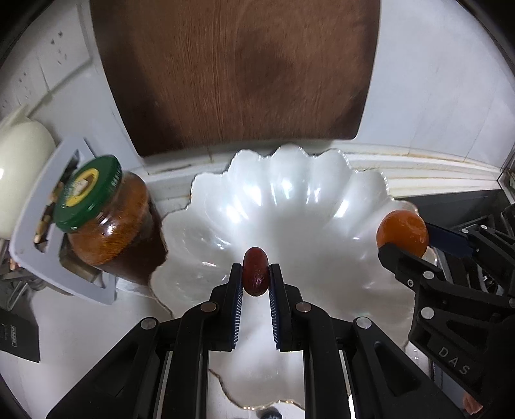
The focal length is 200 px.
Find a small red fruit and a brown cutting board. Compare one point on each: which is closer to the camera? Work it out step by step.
Small red fruit: pixel (256, 275), depth ≈ 11.2 cm
Brown cutting board: pixel (197, 73), depth ≈ 13.8 cm
Comparison: 11.2 < 13.8
Answer: small red fruit
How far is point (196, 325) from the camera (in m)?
0.065
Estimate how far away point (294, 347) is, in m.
0.064
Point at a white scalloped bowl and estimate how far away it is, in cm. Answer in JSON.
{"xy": [315, 213], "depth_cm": 25.2}
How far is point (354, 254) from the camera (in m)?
0.216
